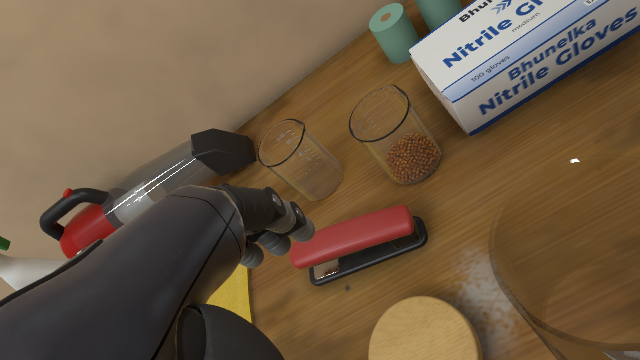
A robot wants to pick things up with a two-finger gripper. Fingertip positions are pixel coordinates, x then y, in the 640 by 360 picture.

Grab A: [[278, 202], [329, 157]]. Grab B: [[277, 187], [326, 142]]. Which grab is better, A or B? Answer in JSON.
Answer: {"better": "B", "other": "slips"}

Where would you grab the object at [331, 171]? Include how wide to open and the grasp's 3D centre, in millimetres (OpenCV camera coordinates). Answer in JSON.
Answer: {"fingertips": [[281, 189], [327, 139]], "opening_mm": 83, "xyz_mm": [-19, -19, 508]}

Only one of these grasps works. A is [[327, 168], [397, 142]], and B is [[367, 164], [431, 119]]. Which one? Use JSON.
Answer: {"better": "B", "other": "slips"}

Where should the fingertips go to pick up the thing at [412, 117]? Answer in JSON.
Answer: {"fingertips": [[366, 166], [432, 125]]}

